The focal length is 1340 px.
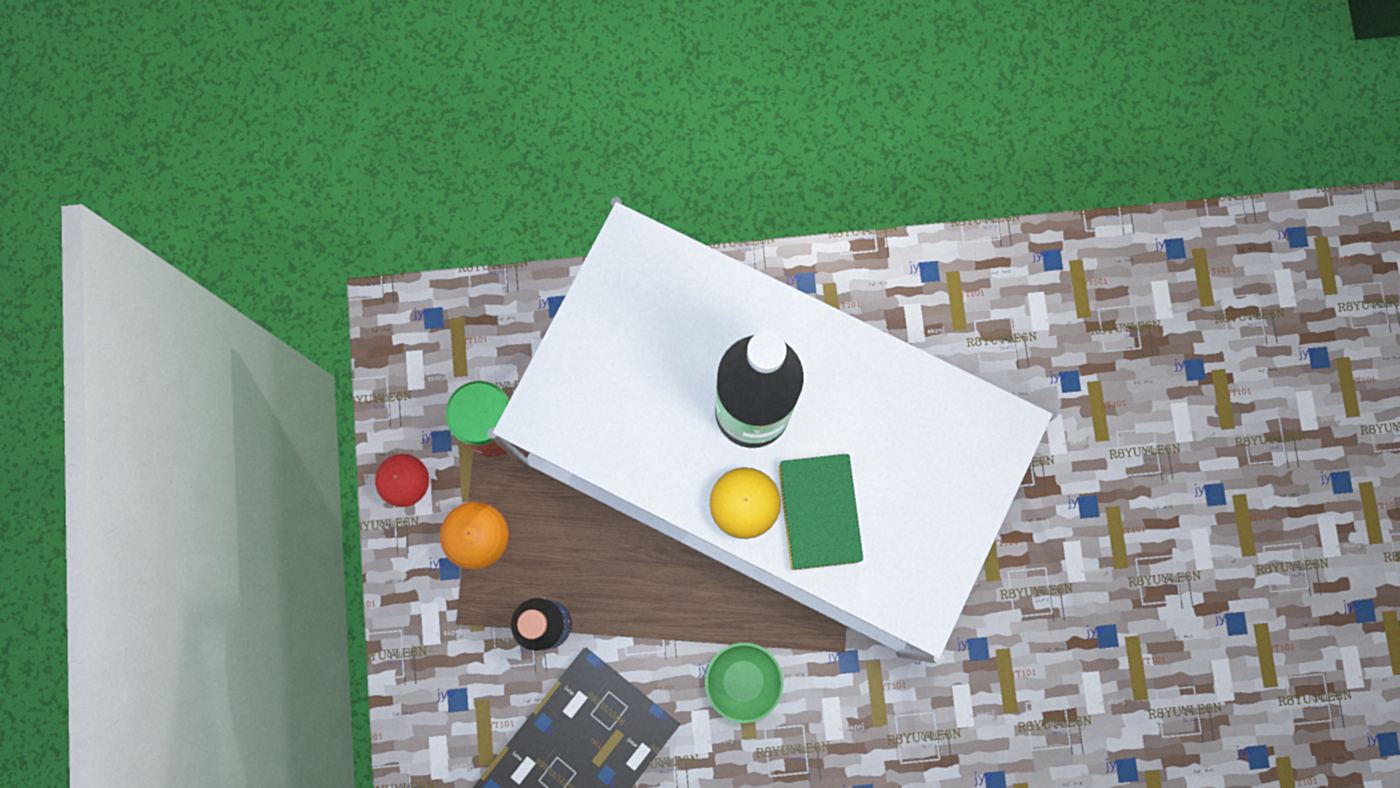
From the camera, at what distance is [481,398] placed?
1.501 meters

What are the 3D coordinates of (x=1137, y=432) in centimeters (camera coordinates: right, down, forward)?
(52.6, 4.6, 160.7)

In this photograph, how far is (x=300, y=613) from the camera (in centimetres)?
193.2

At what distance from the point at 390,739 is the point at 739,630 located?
423 mm

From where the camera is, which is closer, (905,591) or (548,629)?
(905,591)

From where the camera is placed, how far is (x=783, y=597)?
5.156 feet

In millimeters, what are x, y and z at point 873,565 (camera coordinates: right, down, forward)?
(171, 169, 1319)

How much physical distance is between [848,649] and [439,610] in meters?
0.482

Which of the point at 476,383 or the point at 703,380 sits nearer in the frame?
the point at 703,380

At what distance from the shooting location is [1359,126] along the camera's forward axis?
2.323 meters

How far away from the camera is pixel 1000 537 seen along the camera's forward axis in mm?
1586

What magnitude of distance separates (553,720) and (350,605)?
2.554 feet

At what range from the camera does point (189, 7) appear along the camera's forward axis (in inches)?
93.03

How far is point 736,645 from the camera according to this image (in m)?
1.530

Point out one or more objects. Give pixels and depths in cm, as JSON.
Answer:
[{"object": "sponge", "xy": [820, 512], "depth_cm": 129.3}, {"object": "can", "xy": [477, 415], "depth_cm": 149.8}]

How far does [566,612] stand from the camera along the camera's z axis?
1.537m

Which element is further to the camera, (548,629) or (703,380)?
(548,629)

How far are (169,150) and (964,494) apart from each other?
162.7 centimetres
